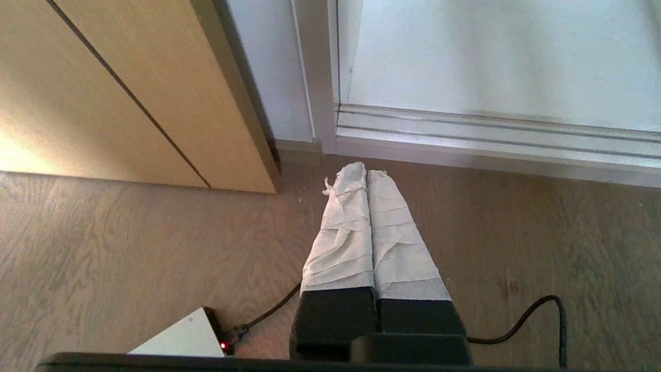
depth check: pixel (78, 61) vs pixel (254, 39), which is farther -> Pixel (254, 39)
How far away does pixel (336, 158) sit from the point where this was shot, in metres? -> 0.803 m
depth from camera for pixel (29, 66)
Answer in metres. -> 0.411 m
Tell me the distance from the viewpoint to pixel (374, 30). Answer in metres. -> 0.879 m
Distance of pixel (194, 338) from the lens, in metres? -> 0.586 m
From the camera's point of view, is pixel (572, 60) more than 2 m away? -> Nope
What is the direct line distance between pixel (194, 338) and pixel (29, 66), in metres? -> 0.463 m
